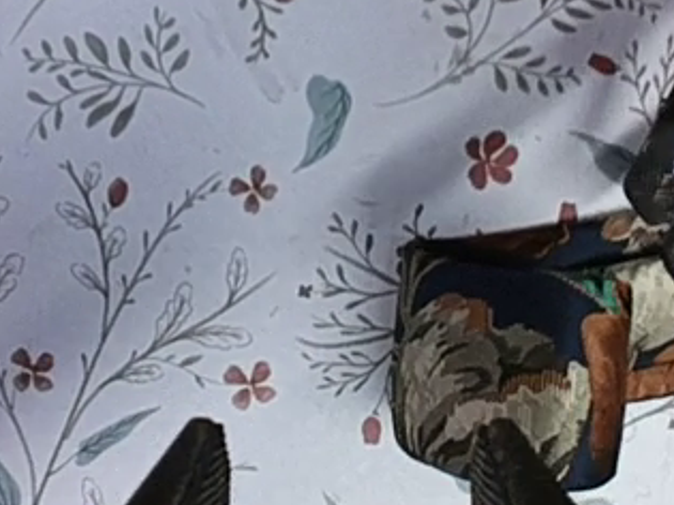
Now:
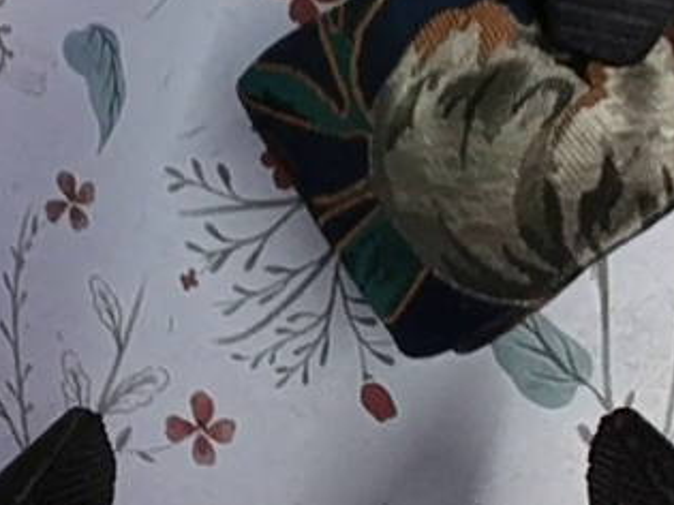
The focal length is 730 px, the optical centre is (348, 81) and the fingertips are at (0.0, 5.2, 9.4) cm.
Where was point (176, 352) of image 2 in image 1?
[267, 329]
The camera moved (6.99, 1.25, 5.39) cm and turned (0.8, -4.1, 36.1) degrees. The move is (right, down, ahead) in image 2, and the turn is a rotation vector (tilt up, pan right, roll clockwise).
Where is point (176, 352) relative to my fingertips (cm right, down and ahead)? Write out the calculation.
In image 1: (267, 329)
Lens distortion: noticeable, but triangulation still works here
With the camera's turn undone = (267, 329) rotated by (-0.8, 4.1, -36.1) degrees = (482, 325)
Disparity in x = 482 − 176 = 306 px
Pixels from centre = 482 − 348 = 134 px
Depth = (focal length × move right − pixels from centre × move ahead) / disparity = (730 × 6.99 − 134 × 5.39) / 306 = (5102.7 − 722.26) / 306 = 4380.44 / 306 = 14.3 cm
Right of the camera ≈ -3.6 cm
Down from the camera ≈ 5.7 cm
Offset = (right, down, depth) − fingertips = (-3.6, 5.7, 14.3) − (0.0, 5.2, 9.4) = (-3.6, 0.5, 4.9) cm
Would the fingertips close on that exact spot? no
